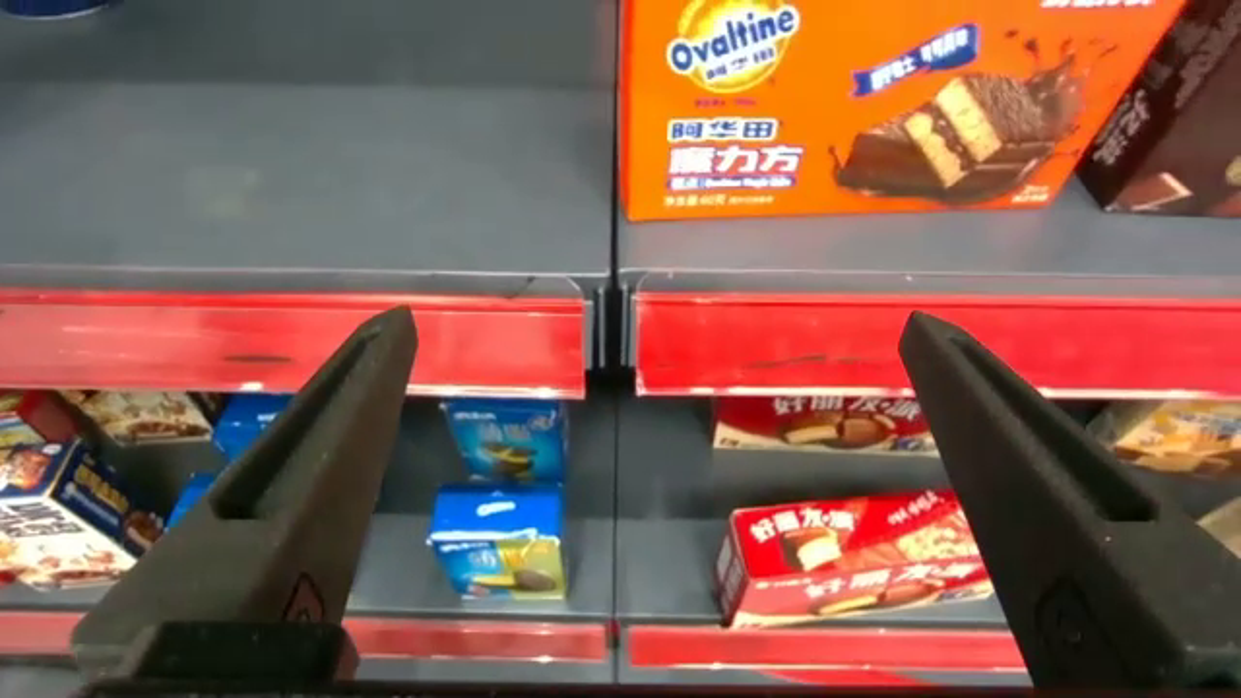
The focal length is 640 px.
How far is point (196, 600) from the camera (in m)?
0.066
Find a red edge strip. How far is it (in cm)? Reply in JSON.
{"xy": [390, 638], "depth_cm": 56.7}
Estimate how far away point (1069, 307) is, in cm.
22.7
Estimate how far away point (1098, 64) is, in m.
0.210
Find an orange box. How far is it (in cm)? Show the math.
Location: (811, 105)
Opposite edges: (621, 110), (1110, 110)
Apparent span = 1110 - 621 = 489 px
True span: about 17.4 cm
Distance = focal length * true span / apparent span = 640 * 17.4 / 489 = 22.8 cm
